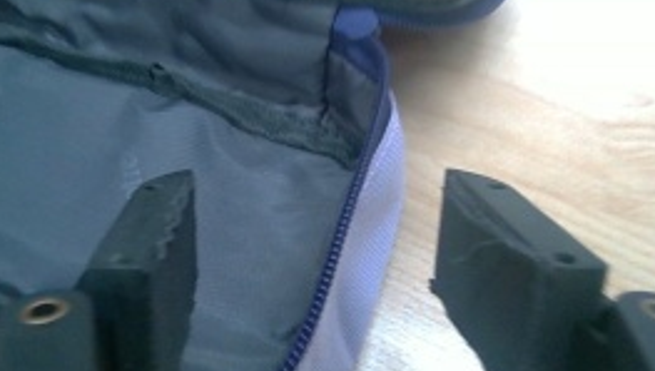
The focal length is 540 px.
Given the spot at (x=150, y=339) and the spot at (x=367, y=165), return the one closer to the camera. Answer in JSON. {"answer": "spot at (x=150, y=339)"}
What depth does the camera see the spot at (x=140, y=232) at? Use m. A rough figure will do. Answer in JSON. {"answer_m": 0.08}
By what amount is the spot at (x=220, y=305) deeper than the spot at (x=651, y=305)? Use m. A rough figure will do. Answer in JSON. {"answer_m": 0.07}
